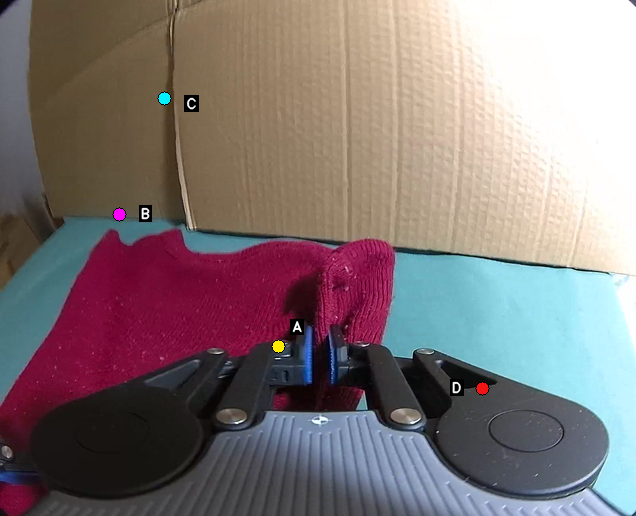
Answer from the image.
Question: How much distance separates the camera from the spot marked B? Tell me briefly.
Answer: 30.5 centimeters.

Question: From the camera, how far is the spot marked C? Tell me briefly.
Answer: The spot marked C sits about 22.0 centimeters away.

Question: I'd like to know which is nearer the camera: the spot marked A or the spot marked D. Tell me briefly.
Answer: the spot marked D

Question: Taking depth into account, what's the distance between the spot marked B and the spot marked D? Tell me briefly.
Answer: Roughly 39.4 centimeters in a straight line.

